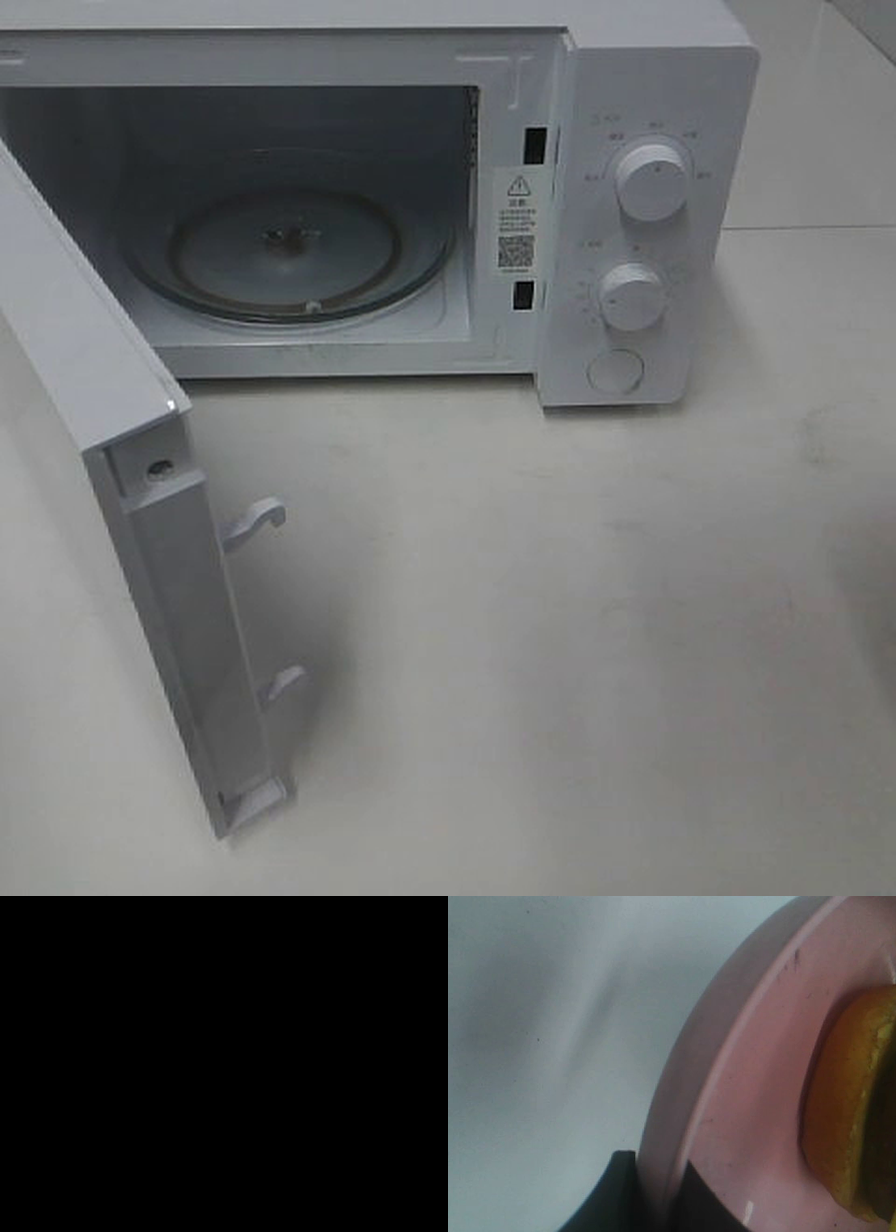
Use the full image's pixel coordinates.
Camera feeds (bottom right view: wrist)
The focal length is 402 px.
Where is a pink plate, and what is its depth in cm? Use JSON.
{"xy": [727, 1130], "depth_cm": 13.1}
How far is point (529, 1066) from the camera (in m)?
0.23
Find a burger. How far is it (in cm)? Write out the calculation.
Position in the image: (848, 1115)
Endpoints: (851, 1002), (851, 1213)
Apparent size = 1213 - 1002 = 211 px
Real size ≈ 7.7 cm
Distance = focal length · real size / apparent size = 402 · 7.7 / 211 = 14.7 cm
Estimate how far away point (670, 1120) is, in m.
0.09
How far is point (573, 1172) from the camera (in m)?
0.26
